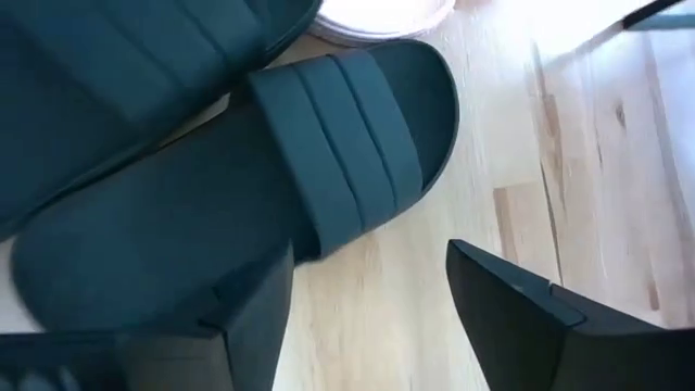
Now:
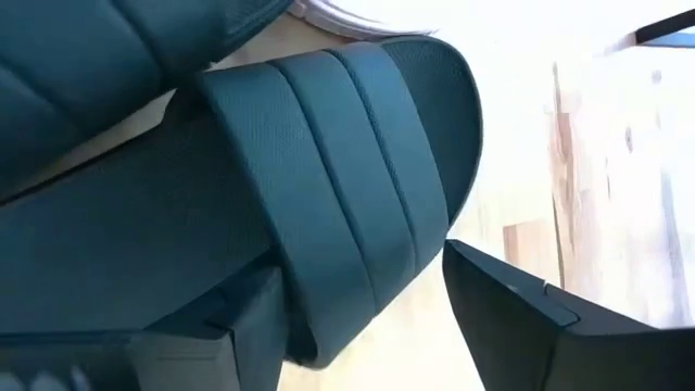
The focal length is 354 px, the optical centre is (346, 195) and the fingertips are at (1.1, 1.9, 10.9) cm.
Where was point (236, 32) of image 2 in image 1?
[271, 48]
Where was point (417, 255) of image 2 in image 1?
[395, 199]
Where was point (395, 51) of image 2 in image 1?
[379, 54]
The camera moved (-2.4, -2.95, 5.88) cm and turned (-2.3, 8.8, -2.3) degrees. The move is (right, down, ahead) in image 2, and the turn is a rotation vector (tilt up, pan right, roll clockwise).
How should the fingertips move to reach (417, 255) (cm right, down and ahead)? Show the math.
Same point in image 1: (395, 199)
Lens distortion: small
Corrected for the turn = (395, 199) rotated by (2.3, -8.8, 2.3) degrees = (340, 186)
Disparity in x = 340 − 417 = -77 px
Pixels from centre = 340 − 346 = -6 px
Depth = (focal length × move right − pixels from centre × move ahead) / disparity = (354 × (-2.4) − (-6) × 5.88) / (-77) = (-849.6 − (-35.28)) / (-77) = -814.32 / (-77) = 10.6 cm
Right of the camera = (x − centre x) × depth / focal length = (417 − 346) × 10.6 / 354 = 2.1 cm
Down from the camera = (y − centre y) × depth / focal length = (255 − 195) × 10.6 / 354 = 1.8 cm
Offset = (right, down, depth) − fingertips = (2.1, 1.8, 10.6) − (1.1, 1.9, 10.9) = (1.0, -0.1, -0.3) cm
Between the fingers? yes
